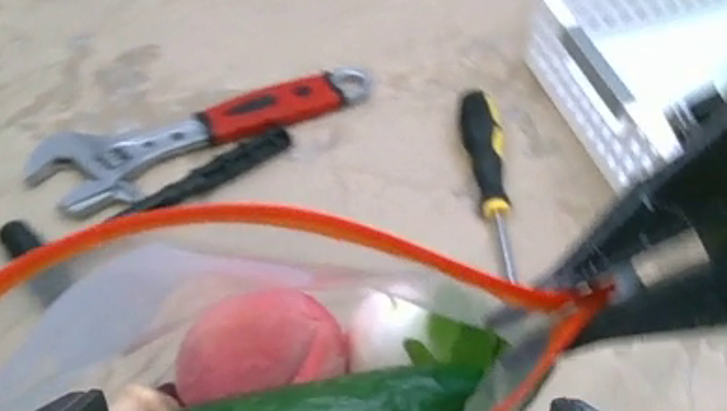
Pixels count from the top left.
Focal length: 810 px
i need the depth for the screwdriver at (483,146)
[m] 0.568 m.
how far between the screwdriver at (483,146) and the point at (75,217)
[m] 0.281 m.
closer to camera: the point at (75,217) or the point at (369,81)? The point at (75,217).
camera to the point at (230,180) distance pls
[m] 0.566 m.
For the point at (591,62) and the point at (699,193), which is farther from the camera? The point at (591,62).
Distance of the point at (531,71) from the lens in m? 0.652 m.
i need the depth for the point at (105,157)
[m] 0.559 m.
